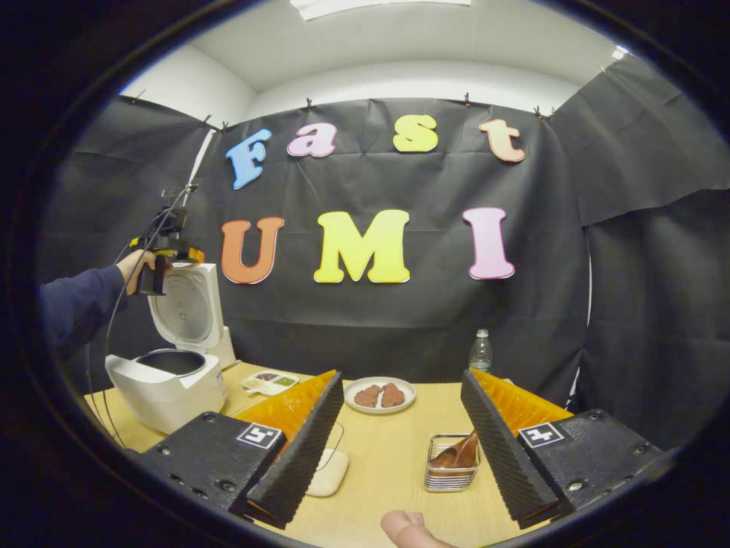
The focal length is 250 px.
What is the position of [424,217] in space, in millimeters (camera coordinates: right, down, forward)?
(222, -246, 886)

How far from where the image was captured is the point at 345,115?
3.158 feet

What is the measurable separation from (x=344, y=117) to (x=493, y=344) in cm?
131.4

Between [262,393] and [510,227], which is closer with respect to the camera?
[262,393]

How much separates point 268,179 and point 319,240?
42.0 cm

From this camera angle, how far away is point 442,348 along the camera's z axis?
2.643 feet

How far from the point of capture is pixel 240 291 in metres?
0.934

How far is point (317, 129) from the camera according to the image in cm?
96.8

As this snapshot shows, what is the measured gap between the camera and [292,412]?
9.5cm

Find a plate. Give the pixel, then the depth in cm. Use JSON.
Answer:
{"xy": [380, 393], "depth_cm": 63.5}

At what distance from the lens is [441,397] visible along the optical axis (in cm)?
58.6

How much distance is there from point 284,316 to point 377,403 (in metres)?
0.528

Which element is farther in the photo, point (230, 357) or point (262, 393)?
point (230, 357)

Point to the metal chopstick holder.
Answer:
(452, 465)

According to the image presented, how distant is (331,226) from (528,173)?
87.6 cm

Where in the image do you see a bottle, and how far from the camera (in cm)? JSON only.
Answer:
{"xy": [479, 352], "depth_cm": 56.4}

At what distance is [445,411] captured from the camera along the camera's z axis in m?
0.504

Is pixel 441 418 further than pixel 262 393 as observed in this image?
No

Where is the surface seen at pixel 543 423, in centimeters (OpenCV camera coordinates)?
(7.0, 7.0, 6.1)

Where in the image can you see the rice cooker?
(170, 380)

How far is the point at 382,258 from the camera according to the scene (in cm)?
89.6
